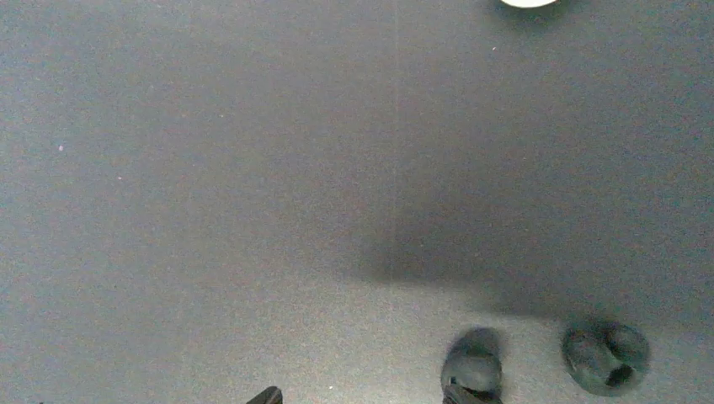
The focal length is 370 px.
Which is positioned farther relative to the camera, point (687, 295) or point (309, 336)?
point (309, 336)

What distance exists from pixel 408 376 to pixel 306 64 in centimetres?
15.0

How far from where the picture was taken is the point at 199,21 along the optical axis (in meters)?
0.20

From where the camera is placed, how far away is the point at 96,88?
8.75 inches

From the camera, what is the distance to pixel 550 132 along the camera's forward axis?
14.4 cm

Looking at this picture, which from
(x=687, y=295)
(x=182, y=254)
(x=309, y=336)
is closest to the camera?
(x=687, y=295)

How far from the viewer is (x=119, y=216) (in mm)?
203

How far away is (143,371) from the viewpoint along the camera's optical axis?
0.18m

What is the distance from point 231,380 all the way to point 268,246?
0.213 feet

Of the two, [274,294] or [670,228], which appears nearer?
[670,228]

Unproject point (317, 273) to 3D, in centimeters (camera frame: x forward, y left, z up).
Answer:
(16.4, 1.6, -3.2)

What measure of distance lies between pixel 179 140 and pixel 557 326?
0.651ft

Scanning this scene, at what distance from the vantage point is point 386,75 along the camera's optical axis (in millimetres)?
167

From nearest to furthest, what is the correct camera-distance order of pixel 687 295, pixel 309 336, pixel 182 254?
pixel 687 295, pixel 309 336, pixel 182 254

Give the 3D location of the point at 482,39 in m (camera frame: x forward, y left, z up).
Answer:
(0.156, -0.056, 0.071)

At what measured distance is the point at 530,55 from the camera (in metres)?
0.15

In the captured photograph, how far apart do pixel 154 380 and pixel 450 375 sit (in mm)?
145

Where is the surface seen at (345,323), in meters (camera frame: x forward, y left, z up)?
(0.157, 0.003, -0.052)

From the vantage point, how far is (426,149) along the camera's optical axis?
157 millimetres

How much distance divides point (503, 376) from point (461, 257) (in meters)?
0.05

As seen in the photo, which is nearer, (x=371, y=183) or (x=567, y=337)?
(x=567, y=337)

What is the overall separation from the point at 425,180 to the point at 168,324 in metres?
0.15

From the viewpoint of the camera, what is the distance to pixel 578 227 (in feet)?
0.45
